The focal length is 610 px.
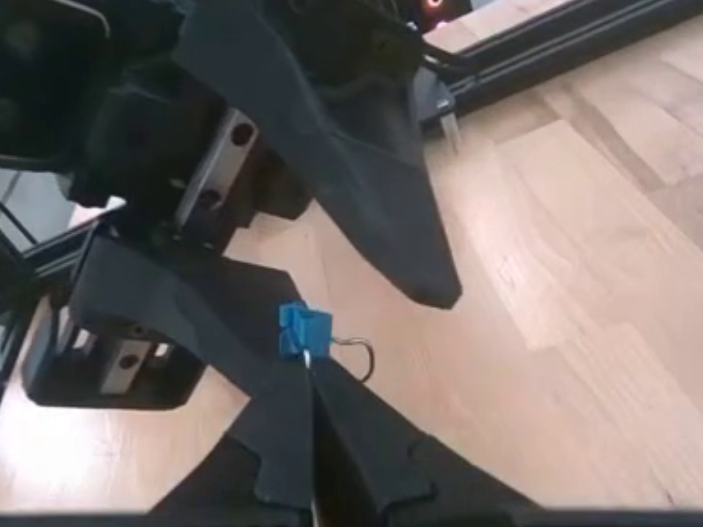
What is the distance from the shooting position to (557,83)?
1.607ft

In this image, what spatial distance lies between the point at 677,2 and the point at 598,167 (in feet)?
0.568

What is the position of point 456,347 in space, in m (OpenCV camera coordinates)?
(0.054, 0.045, 0.333)

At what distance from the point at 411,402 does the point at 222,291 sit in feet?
0.609

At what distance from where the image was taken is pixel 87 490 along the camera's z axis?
34.3 centimetres

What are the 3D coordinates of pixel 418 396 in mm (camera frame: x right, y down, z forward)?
(33, 68, 317)

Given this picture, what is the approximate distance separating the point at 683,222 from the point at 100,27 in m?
0.307

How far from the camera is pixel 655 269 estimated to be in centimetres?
32.8

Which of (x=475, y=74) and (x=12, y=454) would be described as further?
(x=475, y=74)

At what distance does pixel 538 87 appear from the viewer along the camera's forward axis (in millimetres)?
495

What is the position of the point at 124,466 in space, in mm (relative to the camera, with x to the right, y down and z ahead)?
(-137, 122, 348)

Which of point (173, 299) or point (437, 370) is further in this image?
point (437, 370)

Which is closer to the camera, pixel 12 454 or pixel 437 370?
pixel 437 370

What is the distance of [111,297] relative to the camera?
15.3 centimetres

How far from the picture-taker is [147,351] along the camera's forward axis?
19.2cm

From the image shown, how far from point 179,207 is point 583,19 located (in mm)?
451

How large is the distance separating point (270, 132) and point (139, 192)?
2.33 inches

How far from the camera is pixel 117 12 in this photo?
148 mm

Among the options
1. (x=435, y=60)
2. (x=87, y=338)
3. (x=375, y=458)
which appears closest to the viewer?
(x=375, y=458)

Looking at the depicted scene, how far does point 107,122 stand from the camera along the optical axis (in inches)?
5.88

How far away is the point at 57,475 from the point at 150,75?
309mm

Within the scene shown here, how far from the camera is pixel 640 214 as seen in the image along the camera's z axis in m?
0.359

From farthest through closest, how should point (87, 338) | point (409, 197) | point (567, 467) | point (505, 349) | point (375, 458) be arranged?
1. point (505, 349)
2. point (567, 467)
3. point (87, 338)
4. point (409, 197)
5. point (375, 458)
